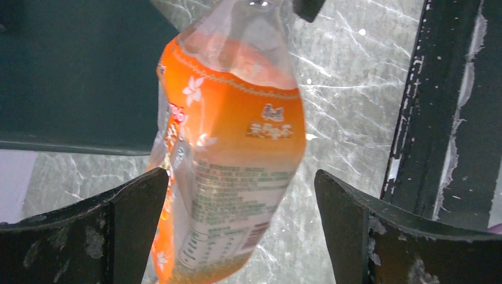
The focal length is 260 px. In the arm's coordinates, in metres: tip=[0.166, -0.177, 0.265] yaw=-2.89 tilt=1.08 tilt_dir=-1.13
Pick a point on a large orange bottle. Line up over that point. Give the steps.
Large orange bottle: at (229, 149)
Going straight down, the gripper lands at: (239, 173)
Gap right in the picture ≈ 0.013 m, ignoring height (the point only appears left of the landing spot because of the viewpoint)
Gap up in the picture ≈ 0.008 m
Picture right, in the arm's axes = (cos(yaw), sin(yaw)) = (cos(-2.89), sin(-2.89)) = (-0.969, -0.249)
Picture up, in the arm's axes = (-sin(yaw), cos(yaw)) = (0.249, -0.969)
Move = gap right × picture right + gap up × picture up = 0.013 × (-0.969, -0.249) + 0.008 × (0.249, -0.969) = (-0.011, -0.011) m
Goal = tip + move = (0.166, -0.177) + (-0.011, -0.011) = (0.155, -0.188) m
Length of the move = √((-0.011)² + (-0.011)²) = 0.016 m
Lined up before the move (within 0.02 m)? 0.016 < 0.02, so yes
